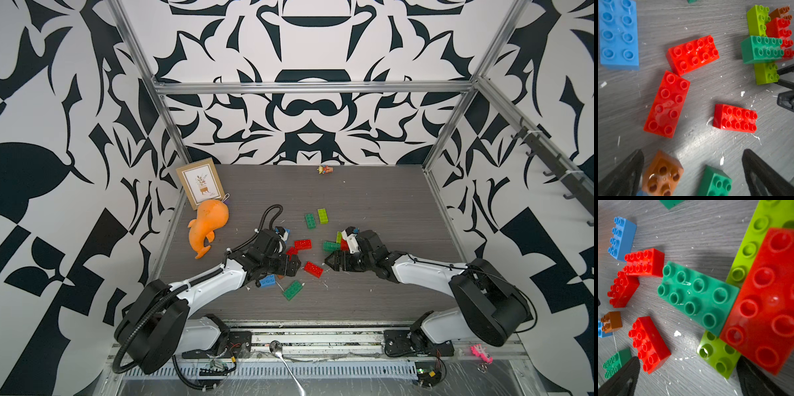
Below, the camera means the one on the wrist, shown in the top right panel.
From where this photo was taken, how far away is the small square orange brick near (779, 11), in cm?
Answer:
22.0 centimetres from the camera.
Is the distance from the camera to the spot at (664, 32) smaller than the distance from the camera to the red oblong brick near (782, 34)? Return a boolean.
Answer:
true
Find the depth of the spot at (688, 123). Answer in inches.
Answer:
It's roughly 5.8 inches from the lens.
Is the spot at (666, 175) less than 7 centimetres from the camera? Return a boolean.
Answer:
false
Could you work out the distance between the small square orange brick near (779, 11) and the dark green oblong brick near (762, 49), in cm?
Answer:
Somewhere around 12.9 centimetres.
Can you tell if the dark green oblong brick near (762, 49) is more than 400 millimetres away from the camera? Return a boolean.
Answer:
false
